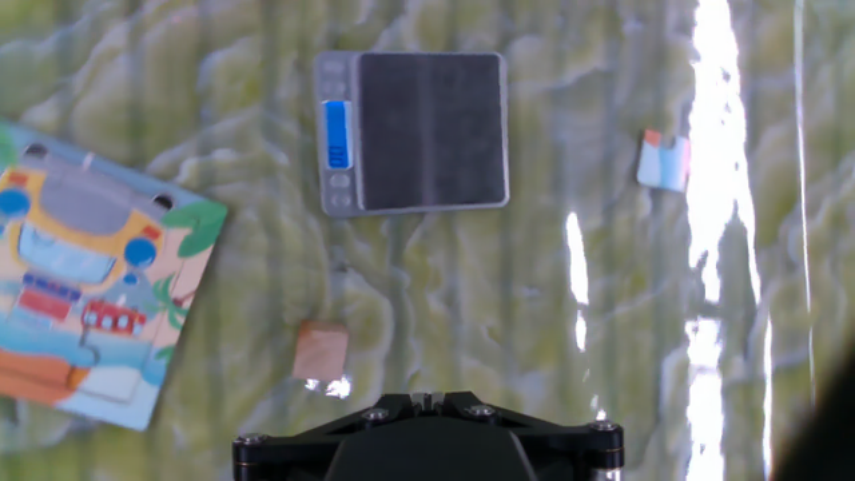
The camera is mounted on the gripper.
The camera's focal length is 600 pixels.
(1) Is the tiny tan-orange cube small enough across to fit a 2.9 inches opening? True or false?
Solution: true
